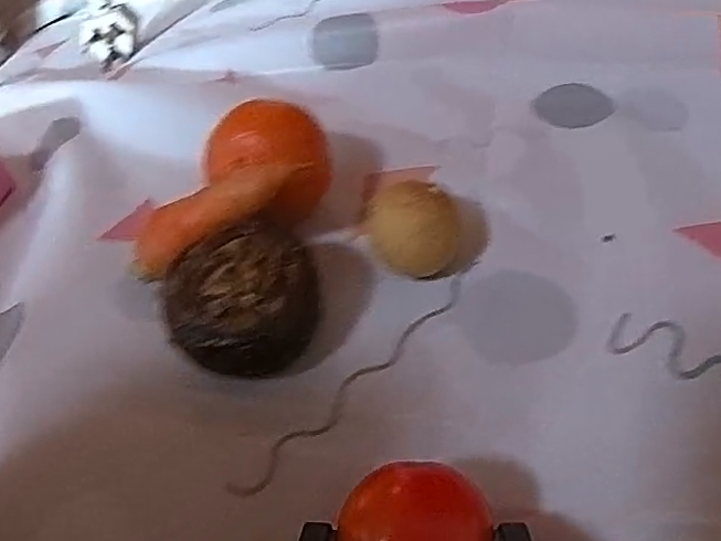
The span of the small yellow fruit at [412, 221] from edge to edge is 2.4 centimetres.
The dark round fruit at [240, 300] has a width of 3.9 centimetres.
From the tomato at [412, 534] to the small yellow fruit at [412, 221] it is 9.0 centimetres.
